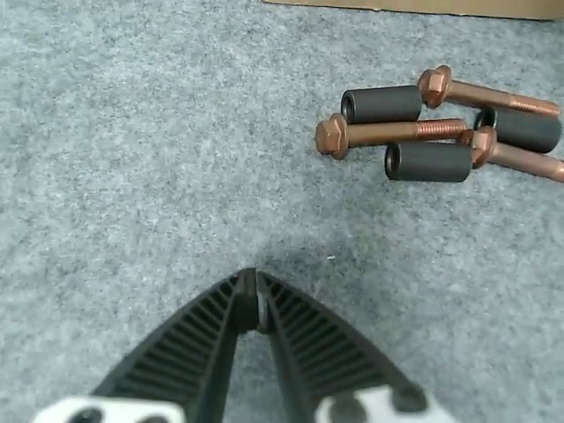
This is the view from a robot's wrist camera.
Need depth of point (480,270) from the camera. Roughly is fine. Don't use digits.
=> eighteen centimetres
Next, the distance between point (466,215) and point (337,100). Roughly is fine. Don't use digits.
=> eight centimetres
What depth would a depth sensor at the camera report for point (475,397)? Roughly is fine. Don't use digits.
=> sixteen centimetres
